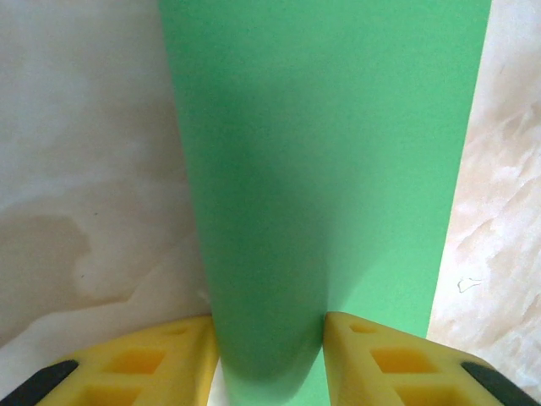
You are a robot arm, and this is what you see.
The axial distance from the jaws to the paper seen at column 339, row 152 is 0.011 m.
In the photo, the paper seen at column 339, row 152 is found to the right of the gripper.
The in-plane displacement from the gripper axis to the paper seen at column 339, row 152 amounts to 0.018 m right and 0.047 m up.
